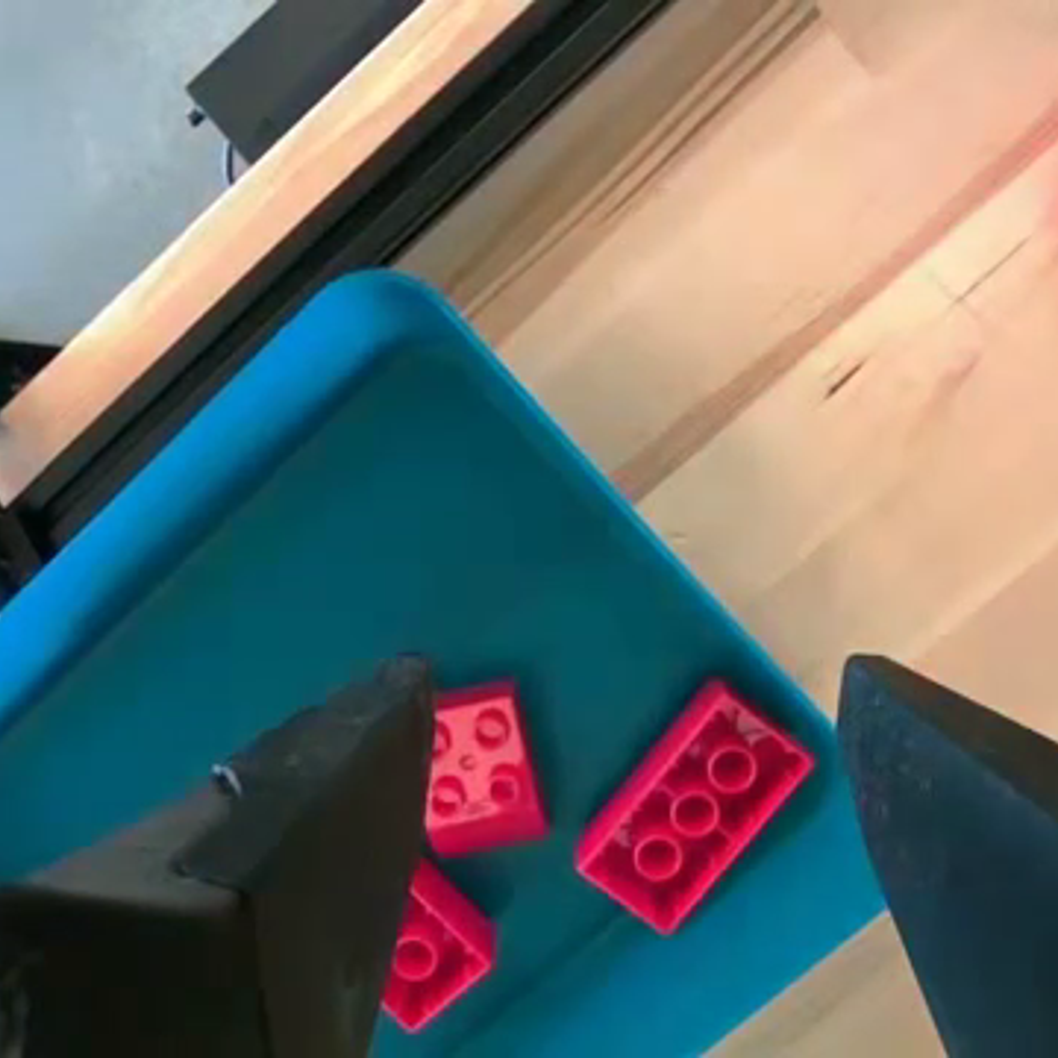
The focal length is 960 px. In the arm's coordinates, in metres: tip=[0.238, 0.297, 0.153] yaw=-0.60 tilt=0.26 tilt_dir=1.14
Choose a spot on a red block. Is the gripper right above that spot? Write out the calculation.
Red block: at (715, 780)
Spot straight below the gripper: (632, 551)
Gap right in the image ≈ 0.022 m
Gap up in the image ≈ -0.062 m
Image right, in the arm's axes = (cos(yaw), sin(yaw)) = (cos(-0.60), sin(-0.60)) = (0.825, -0.565)
Image up, in the arm's axes = (-sin(yaw), cos(yaw)) = (0.565, 0.825)
Move = gap right × image right + gap up × image up = 0.022 × (0.825, -0.565) + (-0.062) × (0.565, 0.825) = (-0.017, -0.064) m
New position = tip + move = (0.238, 0.297) + (-0.017, -0.064) = (0.221, 0.233) m
Distance to move = √((-0.017)² + (-0.064)²) = 0.066 m
Lined up (within 0.02 m)? 0.066 ≥ 0.02, so no
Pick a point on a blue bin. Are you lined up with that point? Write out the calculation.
Blue bin: at (368, 518)
Spot straight below the gripper: (632, 551)
Gap right in the image ≈ -0.076 m
Gap up in the image ≈ 0.010 m
Image right, in the arm's axes = (cos(yaw), sin(yaw)) = (cos(-0.60), sin(-0.60)) = (0.825, -0.565)
Image up, in the arm's axes = (-sin(yaw), cos(yaw)) = (0.565, 0.825)
Move = gap right × image right + gap up × image up = -0.076 × (0.825, -0.565) + 0.010 × (0.565, 0.825) = (-0.057, 0.051) m
New position = tip + move = (0.238, 0.297) + (-0.057, 0.051) = (0.181, 0.348) m
Distance to move = √((-0.057)² + 0.051²) = 0.076 m
Lined up (within 0.02 m)? 0.076 ≥ 0.02, so no
